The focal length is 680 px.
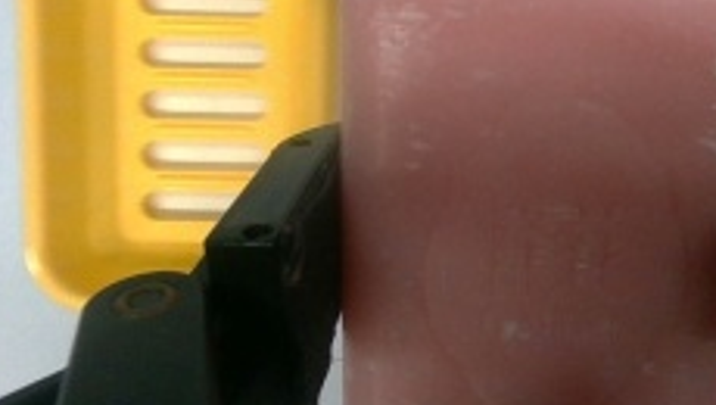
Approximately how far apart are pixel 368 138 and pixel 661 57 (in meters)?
0.034

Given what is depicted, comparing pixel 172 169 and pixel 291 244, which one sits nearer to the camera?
pixel 291 244

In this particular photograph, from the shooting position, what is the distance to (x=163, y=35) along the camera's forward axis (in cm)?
23.5

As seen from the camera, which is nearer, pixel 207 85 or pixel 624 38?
pixel 624 38

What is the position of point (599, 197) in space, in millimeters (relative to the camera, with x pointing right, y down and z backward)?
(28, 0, -75)

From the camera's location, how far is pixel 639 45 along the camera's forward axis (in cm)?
7.0

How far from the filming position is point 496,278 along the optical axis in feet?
0.262

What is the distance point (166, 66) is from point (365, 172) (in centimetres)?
17.4

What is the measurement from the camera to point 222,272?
7.3 cm

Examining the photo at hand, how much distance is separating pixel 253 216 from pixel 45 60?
17.0 cm

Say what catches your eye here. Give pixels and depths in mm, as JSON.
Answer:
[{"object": "pink rounded rectangular soap bar", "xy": [555, 225], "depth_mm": 77}]

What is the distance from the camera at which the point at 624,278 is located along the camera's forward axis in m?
0.078

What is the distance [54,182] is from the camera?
0.745ft

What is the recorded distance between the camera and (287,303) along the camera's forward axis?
73mm

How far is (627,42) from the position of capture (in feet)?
0.229

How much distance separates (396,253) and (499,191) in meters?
0.014

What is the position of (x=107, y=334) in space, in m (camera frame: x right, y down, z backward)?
(-0.023, 0.012, -0.068)
